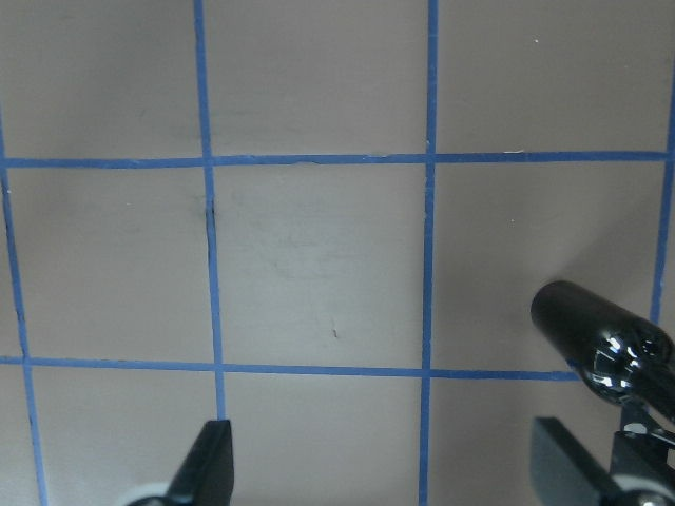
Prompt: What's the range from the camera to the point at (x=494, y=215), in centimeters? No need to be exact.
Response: 52

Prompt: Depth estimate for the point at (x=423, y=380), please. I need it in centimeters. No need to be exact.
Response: 55

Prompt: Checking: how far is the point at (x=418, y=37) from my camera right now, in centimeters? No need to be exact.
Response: 49

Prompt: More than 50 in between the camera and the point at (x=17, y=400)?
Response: No.

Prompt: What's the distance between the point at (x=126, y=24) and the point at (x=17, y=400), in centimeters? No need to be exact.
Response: 47

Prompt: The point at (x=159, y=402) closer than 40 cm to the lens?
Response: No.

